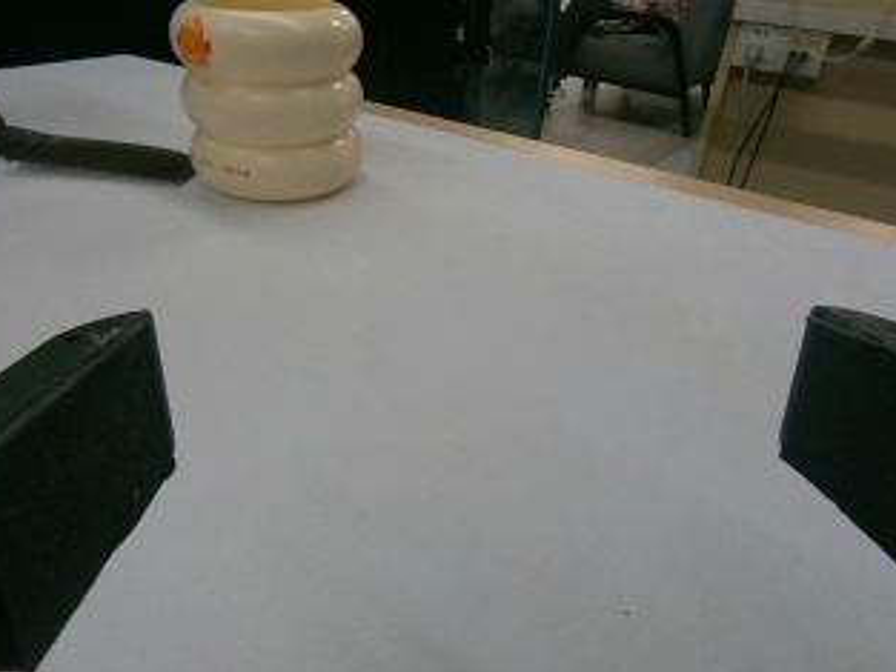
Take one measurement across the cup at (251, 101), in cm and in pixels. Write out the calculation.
Real size ≈ 9.8 cm
Opposite edges: (181, 101), (362, 101)
Size in the image = 362 − 181 = 181 px
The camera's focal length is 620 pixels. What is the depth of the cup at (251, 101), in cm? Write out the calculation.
Distance from the camera = focal length × real size ÷ size in the image = 620 × 9.8 ÷ 181 = 33.6 cm
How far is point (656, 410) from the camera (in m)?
0.222
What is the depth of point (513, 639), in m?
0.148
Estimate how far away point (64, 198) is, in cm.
35.3
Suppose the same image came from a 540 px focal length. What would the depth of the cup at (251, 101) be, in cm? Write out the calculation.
Distance from the camera = focal length × real size ÷ size in the image = 540 × 9.8 ÷ 181 = 29.2 cm
